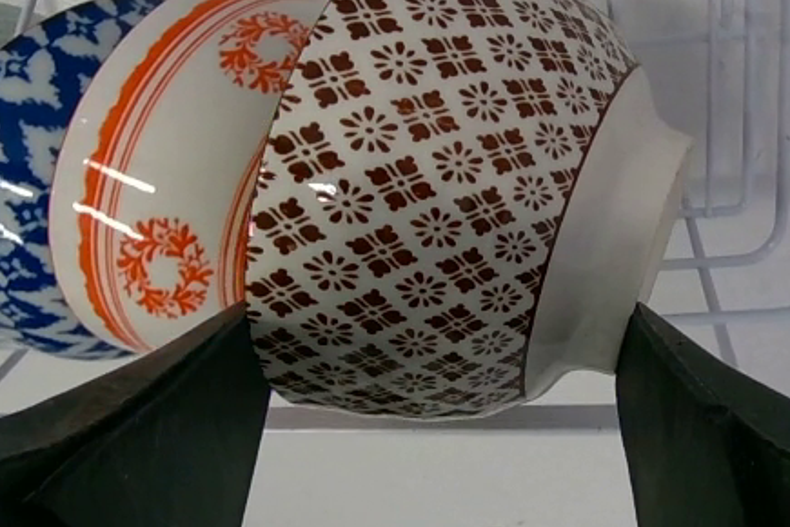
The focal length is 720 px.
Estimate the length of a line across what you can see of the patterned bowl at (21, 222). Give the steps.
True size ~ 8.1 cm
Endpoints: (9, 337), (42, 23)
Size in pixels = sqrt((42 - 9)**2 + (337 - 23)**2) = 316 px
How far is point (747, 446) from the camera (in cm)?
7.6
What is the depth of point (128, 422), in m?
0.09
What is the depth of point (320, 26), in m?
0.12
